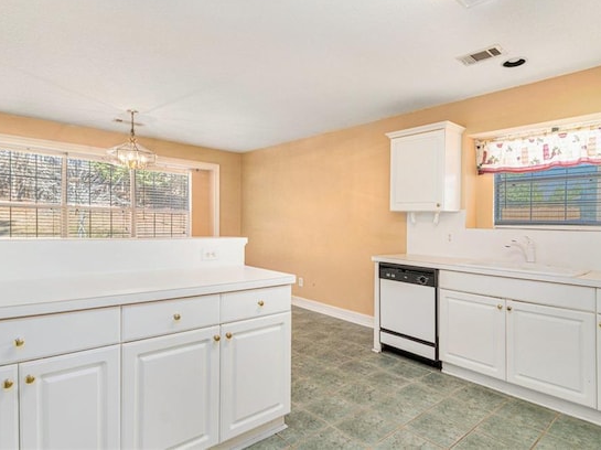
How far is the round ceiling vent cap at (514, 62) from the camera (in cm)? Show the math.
Edges: (501, 65), (526, 60)
Physical size ~ 19.0 cm
Apparent size = sqrt((526 - 501)**2 + (65 - 60)**2) = 25 px
Focal length ~ 360 px
Depth = focal length * physical size / apparent size = 360 * 19.0 / 25 = 273.6 cm
